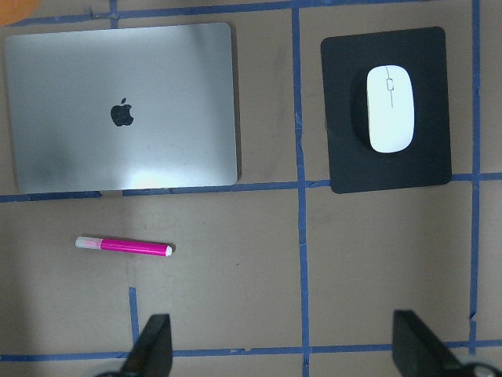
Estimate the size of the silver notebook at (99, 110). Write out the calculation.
Actual size ~ 30.0 cm
Edge pixels: (10, 115), (233, 103)
Size in the image = sqrt((233 - 10)**2 + (115 - 103)**2) = 223 px
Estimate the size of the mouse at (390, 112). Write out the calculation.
Actual size ~ 10.9 cm
Edge pixels: (388, 65), (392, 151)
Size in the image = sqrt((392 - 388)**2 + (151 - 65)**2) = 86 px
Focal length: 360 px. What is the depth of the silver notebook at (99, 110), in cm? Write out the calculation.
Depth = focal length * actual size / size in the image = 360 * 30.0 / 223 = 48.4 cm
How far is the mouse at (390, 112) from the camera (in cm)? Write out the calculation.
Depth = focal length * actual size / size in the image = 360 * 10.9 / 86 = 45.6 cm
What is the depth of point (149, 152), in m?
0.488
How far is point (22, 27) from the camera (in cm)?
48.0
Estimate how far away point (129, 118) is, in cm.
48.4
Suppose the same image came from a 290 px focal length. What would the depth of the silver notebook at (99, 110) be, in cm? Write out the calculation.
Depth = focal length * actual size / size in the image = 290 * 30.0 / 223 = 39.0 cm
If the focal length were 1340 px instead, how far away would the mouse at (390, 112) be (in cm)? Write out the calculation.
Depth = focal length * actual size / size in the image = 1340 * 10.9 / 86 = 169.8 cm
